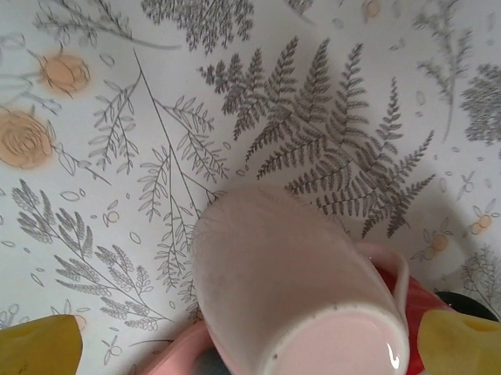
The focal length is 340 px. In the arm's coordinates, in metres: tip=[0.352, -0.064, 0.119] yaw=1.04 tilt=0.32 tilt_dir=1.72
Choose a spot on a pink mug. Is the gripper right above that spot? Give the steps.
Pink mug: at (307, 327)
Spot straight below the gripper: (217, 258)
Gap right in the picture ≈ 0.019 m
Gap up in the picture ≈ -0.005 m
Picture right, in the arm's axes = (cos(yaw), sin(yaw)) = (cos(1.04), sin(1.04)) = (0.506, 0.862)
Picture up, in the arm's axes = (-sin(yaw), cos(yaw)) = (-0.862, 0.506)
Move = gap right × picture right + gap up × picture up = 0.019 × (0.506, 0.862) + (-0.005) × (-0.862, 0.506) = (0.014, 0.014) m
Target = tip + move = (0.352, -0.064) + (0.014, 0.014) = (0.366, -0.050) m
Length of the move = √(0.014² + 0.014²) = 0.01980 m
Lined up (within 0.02 m)? 0.01980 < 0.02, so yes
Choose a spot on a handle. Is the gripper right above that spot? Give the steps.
Handle: at (385, 259)
Spot straight below the gripper: (217, 258)
Gap right in the picture ≈ 0.109 m
Gap up in the picture ≈ -0.029 m
Picture right, in the arm's axes = (cos(yaw), sin(yaw)) = (cos(1.04), sin(1.04)) = (0.506, 0.862)
Picture up, in the arm's axes = (-sin(yaw), cos(yaw)) = (-0.862, 0.506)
Move = gap right × picture right + gap up × picture up = 0.109 × (0.506, 0.862) + (-0.029) × (-0.862, 0.506) = (0.080, 0.079) m
Target = tip + move = (0.352, -0.064) + (0.080, 0.079) = (0.432, 0.015) m
Length of the move = √(0.080² + 0.079²) = 0.112 m
Lined up (within 0.02 m)? 0.112 ≥ 0.02, so no
